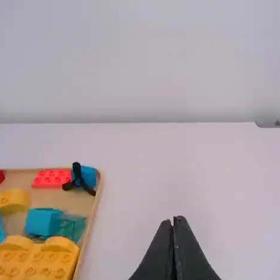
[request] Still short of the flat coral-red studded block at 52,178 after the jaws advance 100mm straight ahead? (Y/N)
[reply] Y
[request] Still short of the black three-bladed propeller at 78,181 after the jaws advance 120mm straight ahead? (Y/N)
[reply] Y
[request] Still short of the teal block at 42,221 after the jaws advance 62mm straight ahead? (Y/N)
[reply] Y
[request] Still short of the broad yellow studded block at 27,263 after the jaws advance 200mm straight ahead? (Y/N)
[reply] N
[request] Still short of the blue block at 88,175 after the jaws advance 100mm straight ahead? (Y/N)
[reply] Y
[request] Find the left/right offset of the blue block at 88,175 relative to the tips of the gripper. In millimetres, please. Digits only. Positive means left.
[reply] 130
